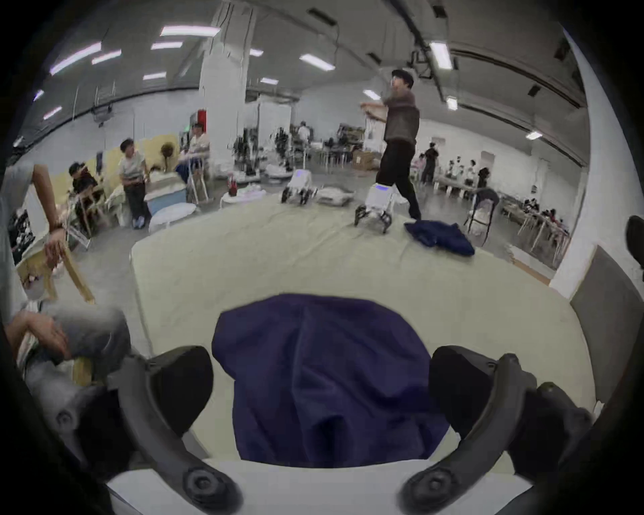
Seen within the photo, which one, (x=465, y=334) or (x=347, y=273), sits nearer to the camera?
(x=465, y=334)

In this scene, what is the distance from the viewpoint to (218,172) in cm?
348.2

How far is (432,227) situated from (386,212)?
203 mm

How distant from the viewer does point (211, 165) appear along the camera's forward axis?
3.342m

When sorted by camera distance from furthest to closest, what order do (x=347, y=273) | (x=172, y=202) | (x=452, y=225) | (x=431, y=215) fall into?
(x=431, y=215) → (x=172, y=202) → (x=452, y=225) → (x=347, y=273)

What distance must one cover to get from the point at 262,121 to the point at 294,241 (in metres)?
4.902

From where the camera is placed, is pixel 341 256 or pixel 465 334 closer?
pixel 465 334

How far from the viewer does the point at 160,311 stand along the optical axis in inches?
13.00

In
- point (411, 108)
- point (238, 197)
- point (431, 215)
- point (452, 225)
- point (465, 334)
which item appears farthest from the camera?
point (431, 215)

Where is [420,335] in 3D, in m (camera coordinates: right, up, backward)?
(0.206, -0.161, -0.345)

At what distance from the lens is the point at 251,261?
52.5 centimetres

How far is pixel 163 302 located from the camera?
0.355m

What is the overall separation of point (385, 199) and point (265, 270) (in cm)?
55.2

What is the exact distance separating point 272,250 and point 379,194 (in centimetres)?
48.9

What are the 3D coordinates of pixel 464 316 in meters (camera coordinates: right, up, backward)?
(0.364, -0.148, -0.386)

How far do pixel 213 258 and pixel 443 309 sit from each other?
659 mm

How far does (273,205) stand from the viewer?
3.160 ft

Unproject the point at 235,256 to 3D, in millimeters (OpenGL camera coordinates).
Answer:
(-260, 4, -536)

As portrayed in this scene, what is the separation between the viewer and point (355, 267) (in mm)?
534

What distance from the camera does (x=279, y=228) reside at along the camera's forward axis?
71.3 centimetres

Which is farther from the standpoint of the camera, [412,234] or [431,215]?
[431,215]

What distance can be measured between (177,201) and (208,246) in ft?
6.971

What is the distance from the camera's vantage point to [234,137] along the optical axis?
11.133 ft
